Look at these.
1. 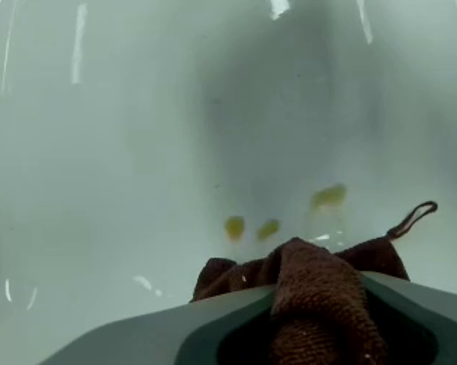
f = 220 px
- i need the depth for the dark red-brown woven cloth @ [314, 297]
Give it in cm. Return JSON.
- {"value_cm": 7.2}
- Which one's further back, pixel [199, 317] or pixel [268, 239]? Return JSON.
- {"value": "pixel [268, 239]"}
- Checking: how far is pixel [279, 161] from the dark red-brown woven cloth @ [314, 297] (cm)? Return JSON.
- {"value_cm": 8.0}
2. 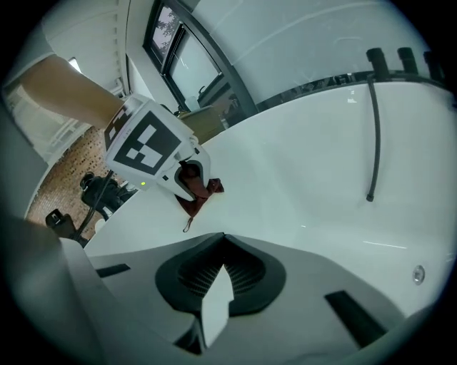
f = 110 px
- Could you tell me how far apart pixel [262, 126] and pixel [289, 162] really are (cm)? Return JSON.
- {"value_cm": 14.4}
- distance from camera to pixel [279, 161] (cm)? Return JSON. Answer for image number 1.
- {"value_cm": 12.8}
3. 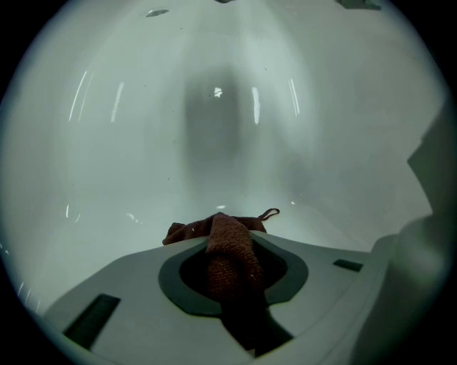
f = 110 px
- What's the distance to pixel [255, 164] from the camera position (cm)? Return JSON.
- {"value_cm": 14.8}
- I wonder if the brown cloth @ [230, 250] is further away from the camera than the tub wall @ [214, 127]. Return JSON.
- {"value": false}
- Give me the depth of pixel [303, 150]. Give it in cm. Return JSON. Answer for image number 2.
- {"value_cm": 26.4}
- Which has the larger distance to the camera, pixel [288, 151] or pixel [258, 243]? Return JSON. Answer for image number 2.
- {"value": "pixel [288, 151]"}
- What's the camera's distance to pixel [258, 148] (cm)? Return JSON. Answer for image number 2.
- {"value_cm": 33.6}
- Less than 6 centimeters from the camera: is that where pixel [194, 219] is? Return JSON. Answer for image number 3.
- {"value": false}
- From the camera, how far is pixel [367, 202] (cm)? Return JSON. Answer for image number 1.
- {"value_cm": 11.4}
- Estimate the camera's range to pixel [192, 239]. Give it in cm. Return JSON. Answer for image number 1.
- {"value_cm": 14.5}
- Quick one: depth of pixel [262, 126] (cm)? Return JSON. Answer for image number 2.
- {"value_cm": 31.6}
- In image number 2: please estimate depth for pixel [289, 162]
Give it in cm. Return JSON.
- {"value_cm": 30.8}
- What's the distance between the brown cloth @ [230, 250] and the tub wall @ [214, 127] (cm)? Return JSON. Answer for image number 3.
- {"value_cm": 14.1}
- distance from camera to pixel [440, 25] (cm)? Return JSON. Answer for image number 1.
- {"value_cm": 7.7}
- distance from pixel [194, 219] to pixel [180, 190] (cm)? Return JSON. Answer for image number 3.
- {"value_cm": 4.5}
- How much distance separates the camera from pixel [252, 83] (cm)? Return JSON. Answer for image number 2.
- {"value_cm": 61.3}
